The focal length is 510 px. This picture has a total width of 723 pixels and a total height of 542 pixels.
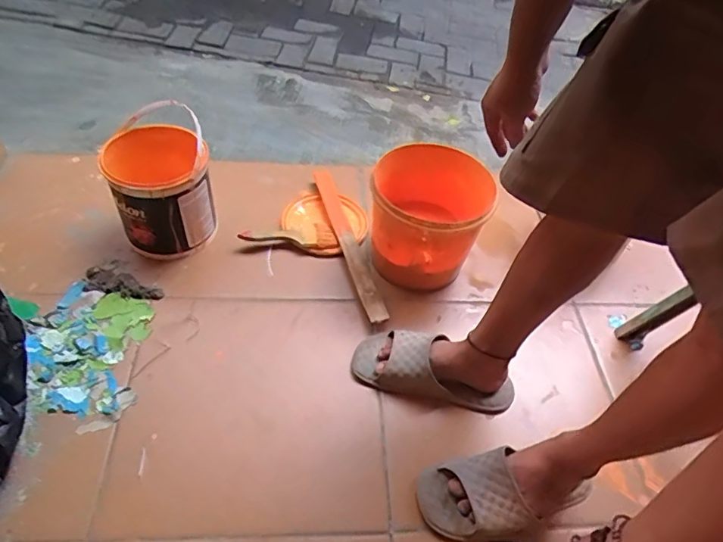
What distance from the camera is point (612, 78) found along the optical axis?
474 millimetres

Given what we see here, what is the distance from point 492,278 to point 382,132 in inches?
26.07

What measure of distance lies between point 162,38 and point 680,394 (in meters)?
2.597

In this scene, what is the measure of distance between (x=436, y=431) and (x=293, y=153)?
77.7 cm

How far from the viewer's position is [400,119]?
64.76 inches

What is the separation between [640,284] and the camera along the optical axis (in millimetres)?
1044

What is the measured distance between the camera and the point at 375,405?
83.8cm

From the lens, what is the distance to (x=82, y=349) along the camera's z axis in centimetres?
85.0

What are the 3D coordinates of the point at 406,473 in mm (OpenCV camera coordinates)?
(69, 311, 790)

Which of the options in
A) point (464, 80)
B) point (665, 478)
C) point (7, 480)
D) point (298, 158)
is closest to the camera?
point (7, 480)

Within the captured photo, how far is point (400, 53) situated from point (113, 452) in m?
2.034

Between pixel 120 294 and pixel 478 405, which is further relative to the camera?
pixel 120 294

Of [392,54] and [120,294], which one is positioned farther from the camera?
[392,54]

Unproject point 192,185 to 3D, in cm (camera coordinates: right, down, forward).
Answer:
(-30.2, -15.2, 92.0)

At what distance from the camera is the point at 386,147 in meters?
1.444

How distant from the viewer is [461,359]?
82.0 cm

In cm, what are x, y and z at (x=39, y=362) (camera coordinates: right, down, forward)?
(-51.4, 14.7, 82.3)

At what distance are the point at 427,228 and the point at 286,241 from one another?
1.081 ft

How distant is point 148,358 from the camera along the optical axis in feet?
2.809

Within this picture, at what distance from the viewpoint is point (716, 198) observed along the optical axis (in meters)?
0.439

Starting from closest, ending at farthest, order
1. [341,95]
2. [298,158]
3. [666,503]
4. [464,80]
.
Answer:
[666,503] < [298,158] < [341,95] < [464,80]

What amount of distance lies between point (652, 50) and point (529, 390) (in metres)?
0.640
